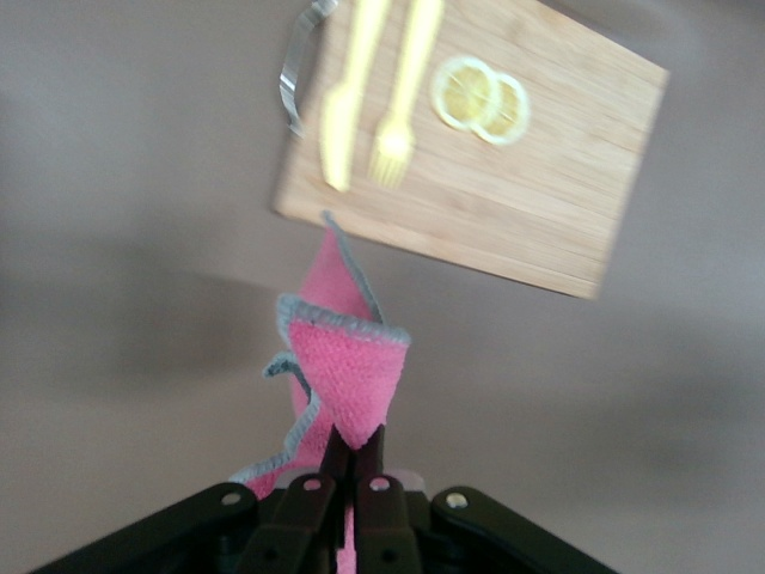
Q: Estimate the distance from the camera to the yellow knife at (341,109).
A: 0.371 m
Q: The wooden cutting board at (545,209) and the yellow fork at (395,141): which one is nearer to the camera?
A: the yellow fork
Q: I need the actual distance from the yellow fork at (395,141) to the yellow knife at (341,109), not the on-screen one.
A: 0.051 m
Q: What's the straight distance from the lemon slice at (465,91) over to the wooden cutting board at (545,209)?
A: 0.136 m
